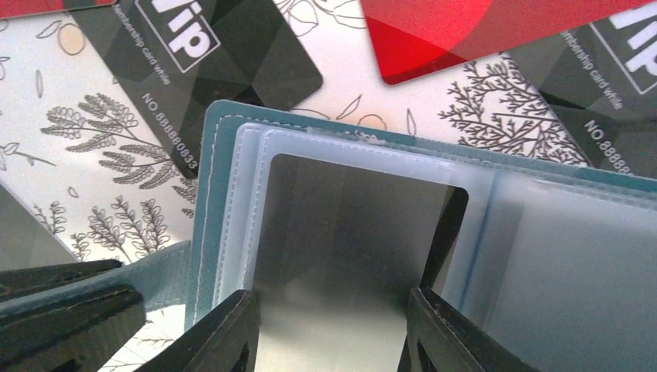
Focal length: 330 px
What's the depth to the spot at [449, 143]?
[A] 9.6 cm [B] 29.9 cm [C] 16.9 cm
[A]
What's the depth to the spot at [266, 337]?
[A] 9.9 cm [B] 19.8 cm
[A]
What's the depth to the spot at [67, 79]?
[A] 4.8 cm [B] 10.5 cm [C] 7.1 cm
[B]
What's the depth to the spot at [367, 63]?
[A] 6.5 cm [B] 9.5 cm
[B]
What's the depth to the spot at [605, 55]?
[A] 8.9 cm [B] 17.0 cm
[A]
What's the depth to the spot at [328, 142]?
[A] 8.7 cm [B] 12.9 cm
[A]
depth of the spot at [393, 218]
[A] 9.0 cm [B] 16.7 cm
[A]
